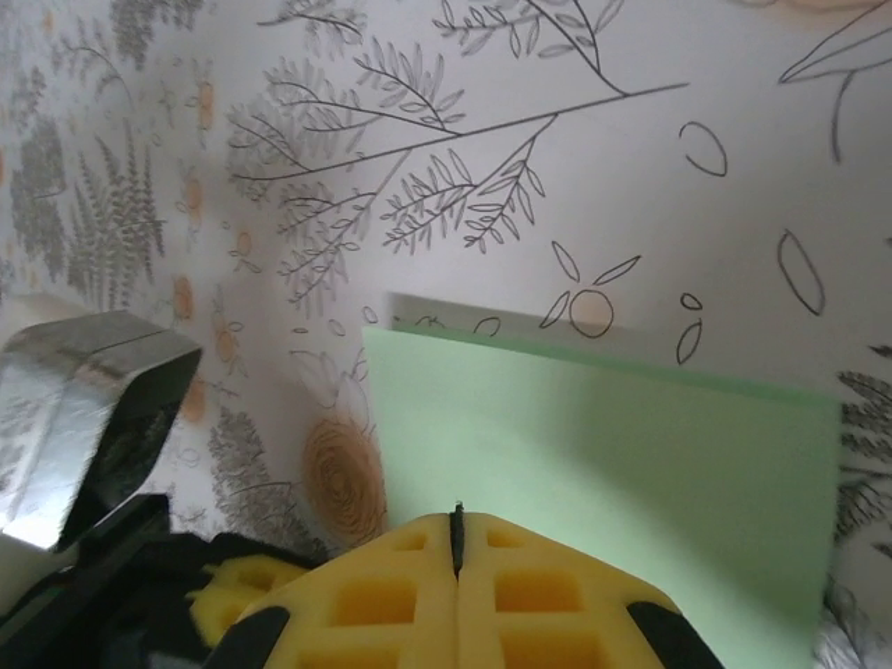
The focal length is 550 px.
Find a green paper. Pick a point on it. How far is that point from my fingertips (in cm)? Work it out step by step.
Where the fingertips would meet: at (457, 541), depth ~ 9.3 cm
Green paper: at (689, 480), depth ~ 9.5 cm
Ahead = object depth - fingertip depth = 9.5 - 9.3 = 0.2 cm
Right of the fingertips ~ 4.1 cm
Down from the fingertips ~ -1.0 cm
Distance = sqrt(ahead**2 + right**2 + down**2) = sqrt(0.2**2 + 4.1**2 + (-1.0)**2) = 4.2 cm
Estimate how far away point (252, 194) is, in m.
0.181
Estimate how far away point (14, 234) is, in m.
0.428
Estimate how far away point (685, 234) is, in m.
0.091
